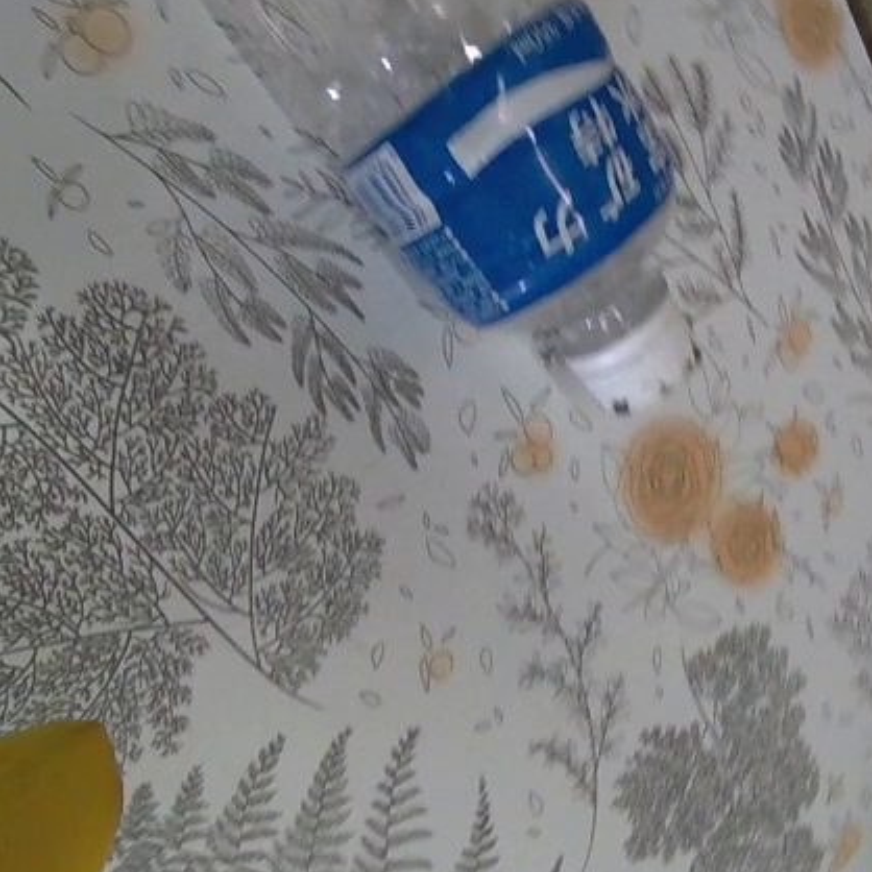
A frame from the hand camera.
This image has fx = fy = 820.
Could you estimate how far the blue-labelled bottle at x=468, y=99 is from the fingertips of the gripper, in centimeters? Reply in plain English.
My estimate: 12.1 centimetres.
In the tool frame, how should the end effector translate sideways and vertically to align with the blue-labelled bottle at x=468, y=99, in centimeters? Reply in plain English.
Move 0.9 centimetres left and 6.6 centimetres up.
